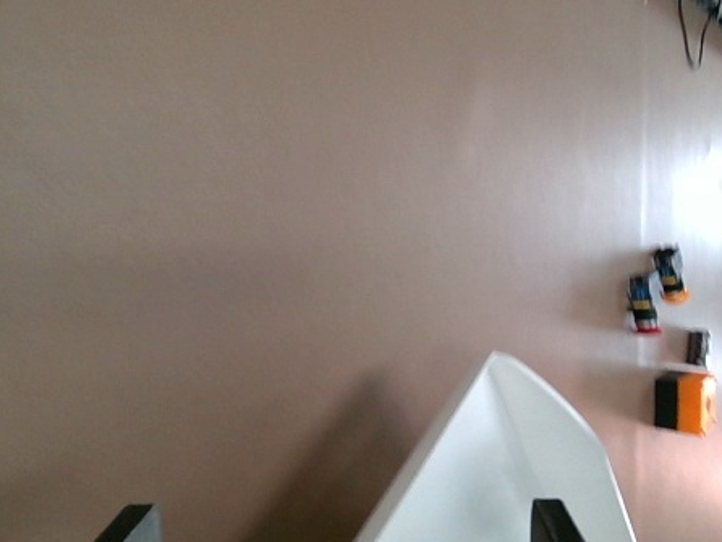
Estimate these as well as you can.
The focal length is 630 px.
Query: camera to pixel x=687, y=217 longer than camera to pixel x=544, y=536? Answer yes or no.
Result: Yes.
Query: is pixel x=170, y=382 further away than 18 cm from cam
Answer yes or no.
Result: Yes.
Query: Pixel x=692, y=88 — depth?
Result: 97.9 cm.
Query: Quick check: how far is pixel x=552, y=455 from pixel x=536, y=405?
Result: 4.0 cm.
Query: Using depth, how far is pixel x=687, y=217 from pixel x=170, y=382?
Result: 93.9 cm.
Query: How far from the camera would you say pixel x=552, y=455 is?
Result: 39.5 cm.
